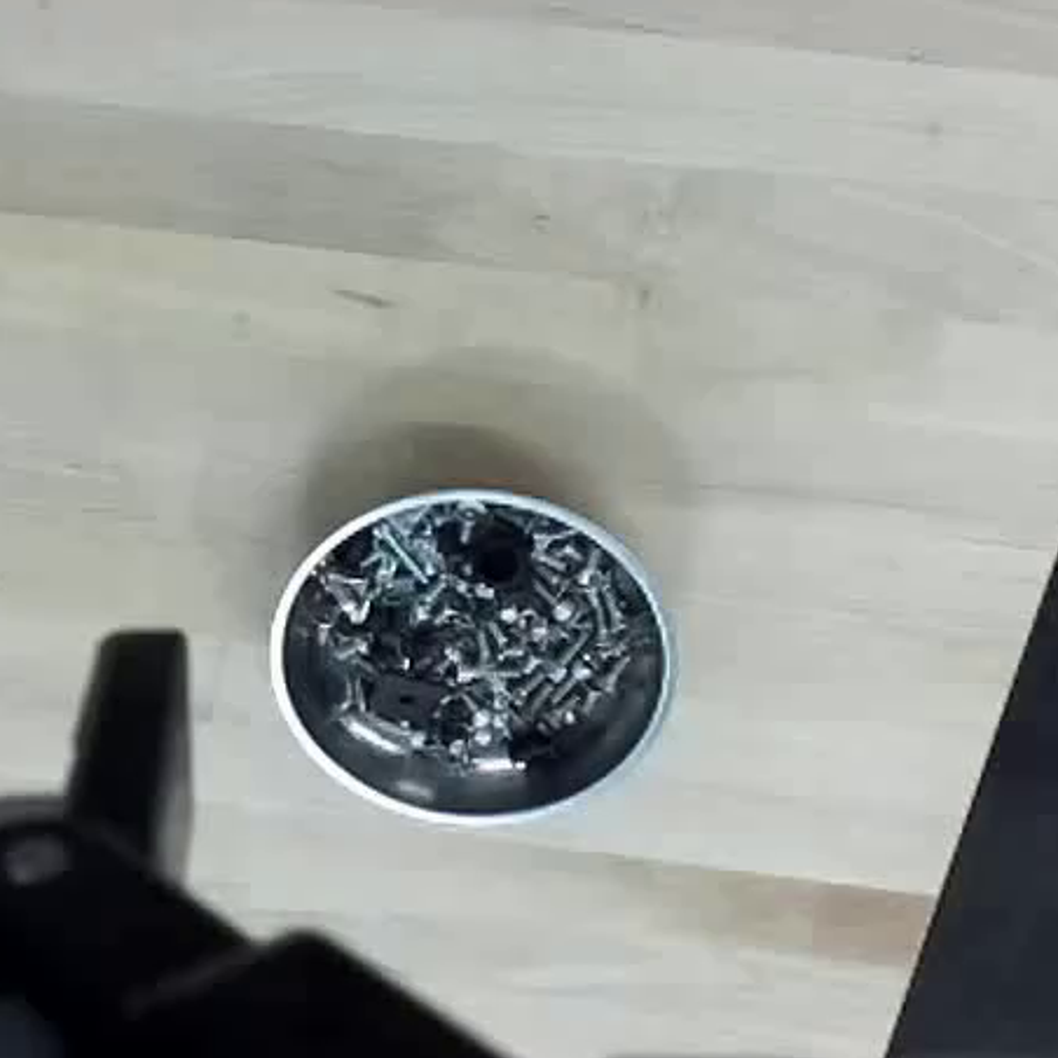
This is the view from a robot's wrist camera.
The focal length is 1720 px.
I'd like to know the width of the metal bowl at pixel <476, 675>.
14.8 centimeters.
